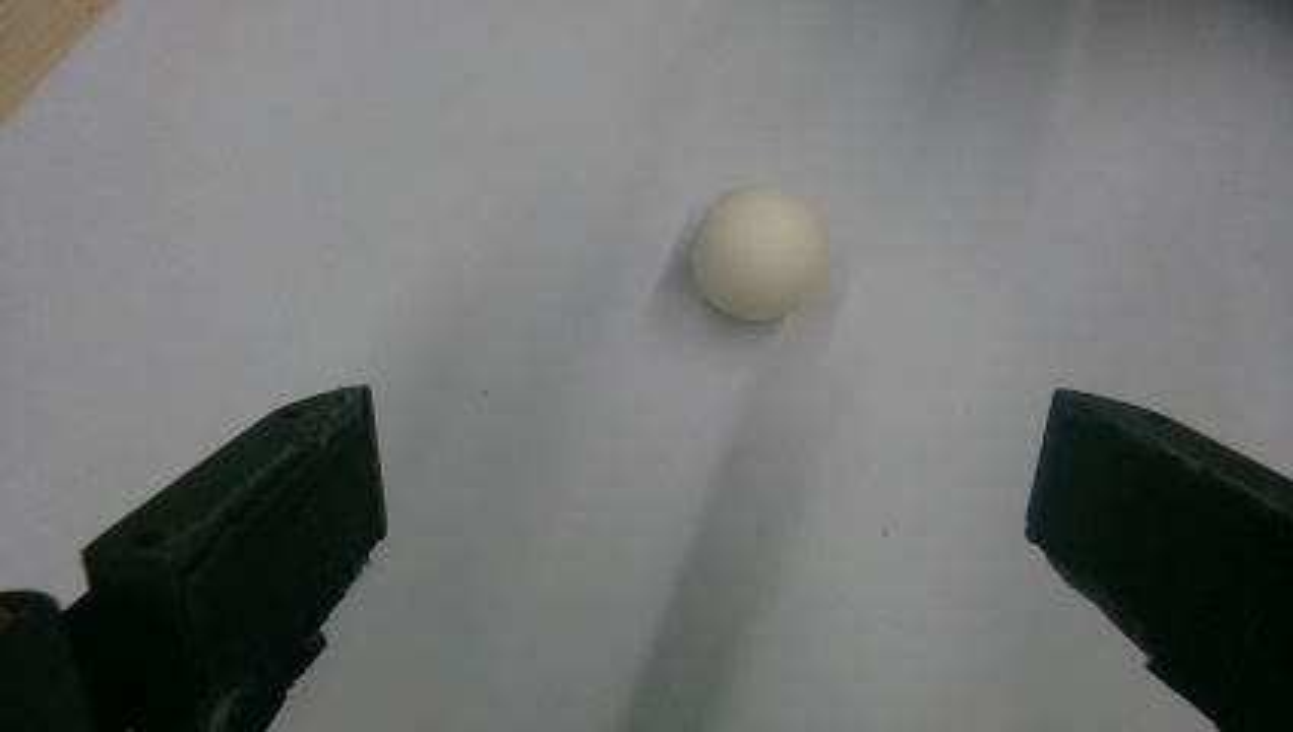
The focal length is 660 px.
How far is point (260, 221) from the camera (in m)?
0.25
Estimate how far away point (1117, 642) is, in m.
0.17
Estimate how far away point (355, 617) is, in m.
0.19
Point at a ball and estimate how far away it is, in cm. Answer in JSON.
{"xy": [760, 251], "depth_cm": 18.6}
